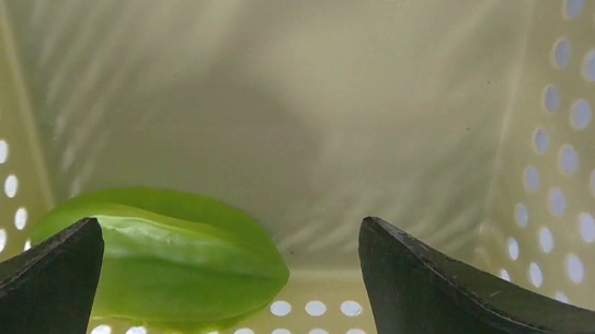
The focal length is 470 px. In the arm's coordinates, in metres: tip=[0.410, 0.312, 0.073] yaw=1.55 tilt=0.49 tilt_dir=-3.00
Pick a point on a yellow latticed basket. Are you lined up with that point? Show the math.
Yellow latticed basket: at (329, 66)
Spot straight below the gripper: (240, 163)
Offset right in the image ≈ 0.032 m
Offset up in the image ≈ 0.042 m
Image right, in the arm's axes = (cos(yaw), sin(yaw)) = (cos(1.55), sin(1.55)) = (0.021, 1.000)
Image up, in the arm's axes = (-sin(yaw), cos(yaw)) = (-1.000, 0.021)
Move = offset right · image right + offset up · image up = 0.032 · (0.021, 1.000) + 0.042 · (-1.000, 0.021) = (-0.041, 0.033) m
Goal = tip + move = (0.410, 0.312) + (-0.041, 0.033) = (0.369, 0.345) m
Distance to move = √((-0.041)² + 0.033²) = 0.053 m
Lined up (within 0.02 m)? 0.053 ≥ 0.02, so no
